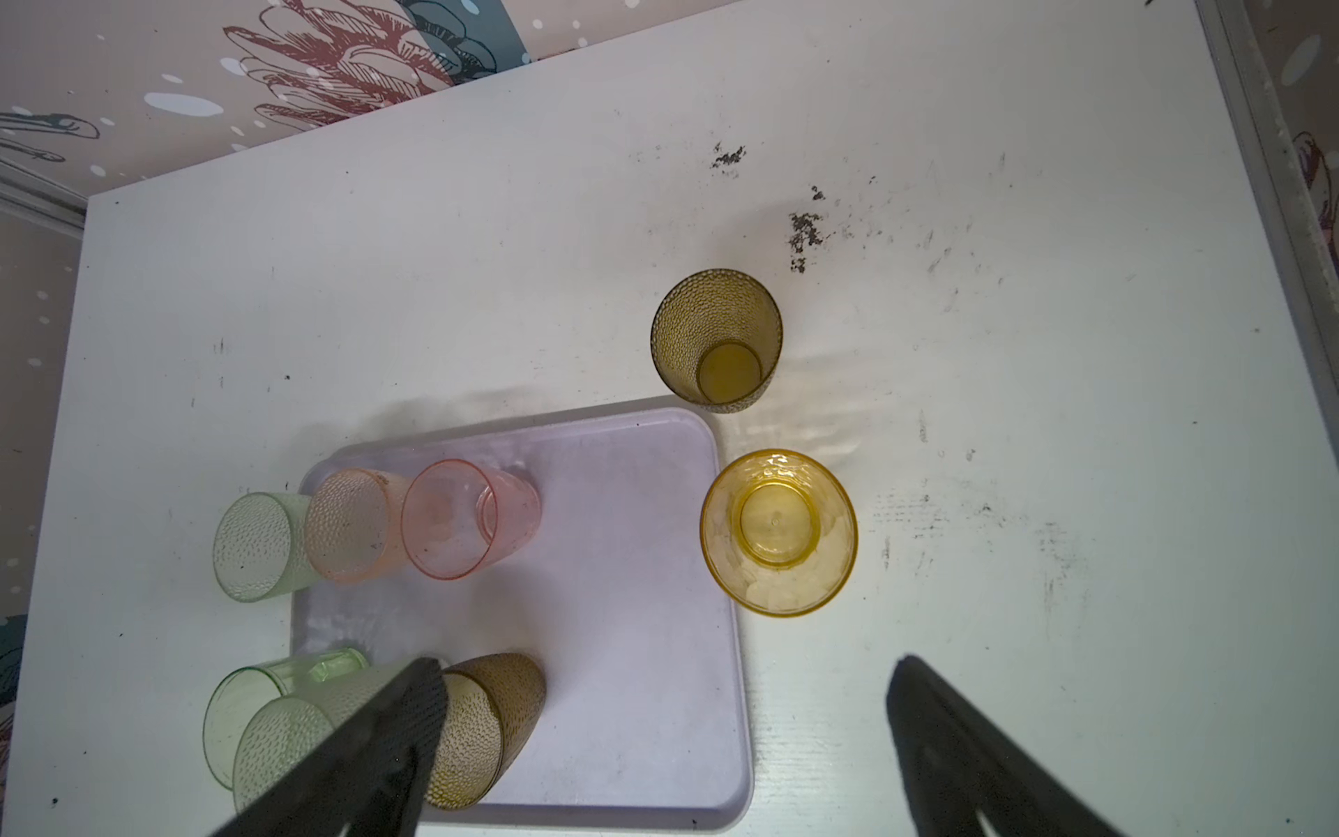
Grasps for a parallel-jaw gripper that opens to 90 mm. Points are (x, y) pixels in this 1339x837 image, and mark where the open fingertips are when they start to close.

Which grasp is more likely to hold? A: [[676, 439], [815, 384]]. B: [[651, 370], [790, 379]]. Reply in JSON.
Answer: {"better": "B", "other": "slips"}

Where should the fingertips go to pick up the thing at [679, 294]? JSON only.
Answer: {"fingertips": [[655, 381], [787, 319]]}

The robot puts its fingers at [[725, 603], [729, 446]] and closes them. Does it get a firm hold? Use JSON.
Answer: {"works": true}

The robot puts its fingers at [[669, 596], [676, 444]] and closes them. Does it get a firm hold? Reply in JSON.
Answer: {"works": false, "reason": "misses"}

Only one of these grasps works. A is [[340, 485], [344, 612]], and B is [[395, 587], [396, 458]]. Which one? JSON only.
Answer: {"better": "B", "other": "slips"}

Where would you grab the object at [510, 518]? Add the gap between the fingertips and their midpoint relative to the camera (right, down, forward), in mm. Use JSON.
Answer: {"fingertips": [[395, 589], [400, 458]], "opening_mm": 90, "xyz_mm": [-201, 78, 350]}

